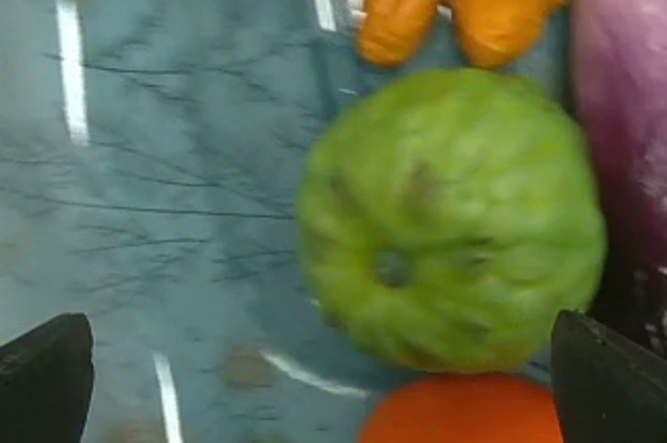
If the camera photo were rotated 180 degrees, which side of the green fruit at pixel x=448, y=216 would the eggplant appear on: left or right? left
To approach the eggplant from its side facing toward the gripper, should you come in from the right or left, in the camera's view? left
Which direction of camera yaw, right or left, would take the blue tray at pixel x=52, y=106 farther from the middle of the image? right
A caption banner slides in from one edge of the photo. From which edge, top or bottom, must it come to cover the green fruit at pixel x=448, y=216 before the eggplant? bottom
If the picture loses rows of pixels from its top, does the eggplant outlast the green fruit at pixel x=448, y=216? no
